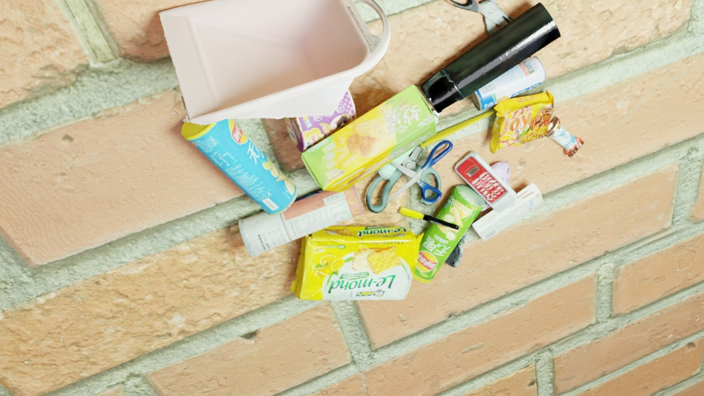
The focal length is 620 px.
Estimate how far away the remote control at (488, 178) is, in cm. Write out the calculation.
Edges: (461, 158), (510, 205)
Actual size across the line of sight ≈ 13.4 cm
Size in pixels = √((510 - 461)² + (205 - 158)²) = 68 px
Depth = focal length × actual size / size in pixels = 620 × 13.4 / 68 = 122.2 cm
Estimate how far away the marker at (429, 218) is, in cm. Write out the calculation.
Edges: (398, 209), (459, 228)
Actual size across the line of sight ≈ 12.5 cm
Size in pixels = √((459 - 398)² + (228 - 209)²) = 64 px
Depth = focal length × actual size / size in pixels = 620 × 12.5 / 64 = 121.1 cm
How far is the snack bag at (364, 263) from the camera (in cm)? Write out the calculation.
Edges: (297, 262), (416, 264)
Actual size across the line of sight ≈ 23.2 cm
Size in pixels = √((416 - 297)² + (264 - 262)²) = 119 px
Depth = focal length × actual size / size in pixels = 620 × 23.2 / 119 = 120.9 cm
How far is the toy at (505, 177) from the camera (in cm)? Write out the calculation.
Edges: (495, 162), (489, 207)
Actual size across the line of sight ≈ 9.3 cm
Size in pixels = √((495 - 489)² + (207 - 162)²) = 45 px
Depth = focal length × actual size / size in pixels = 620 × 9.3 / 45 = 128.1 cm
